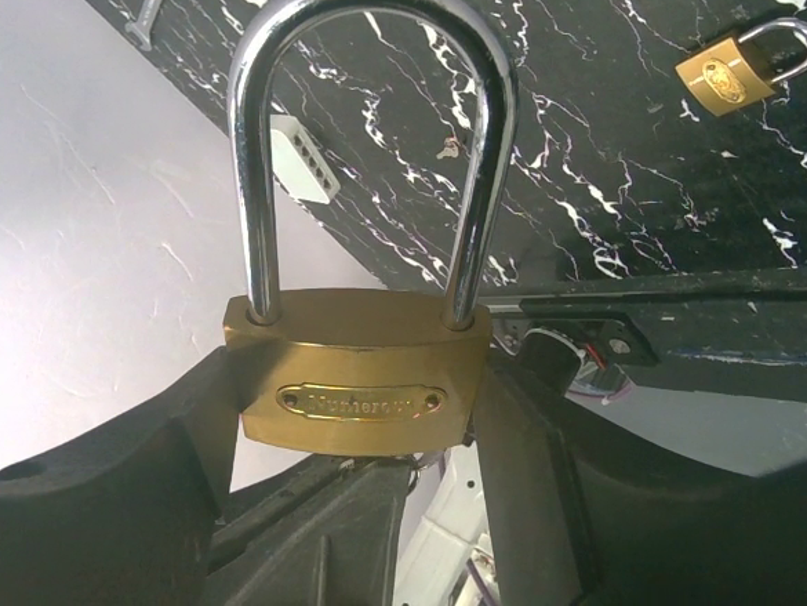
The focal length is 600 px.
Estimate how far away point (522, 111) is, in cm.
40.2
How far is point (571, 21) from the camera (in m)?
0.326
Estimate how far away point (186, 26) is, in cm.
56.9
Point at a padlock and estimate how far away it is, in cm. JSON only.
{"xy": [357, 363], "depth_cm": 12.6}
